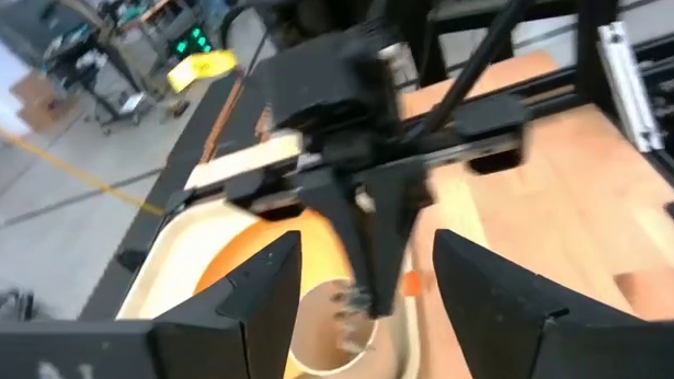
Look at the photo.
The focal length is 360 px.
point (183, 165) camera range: 2.89 metres
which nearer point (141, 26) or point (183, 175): Point (183, 175)
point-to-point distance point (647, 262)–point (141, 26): 5.02 metres
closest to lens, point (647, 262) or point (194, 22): Point (647, 262)
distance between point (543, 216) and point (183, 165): 2.92 metres
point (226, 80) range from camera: 3.88 metres
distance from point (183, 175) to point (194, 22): 2.73 metres
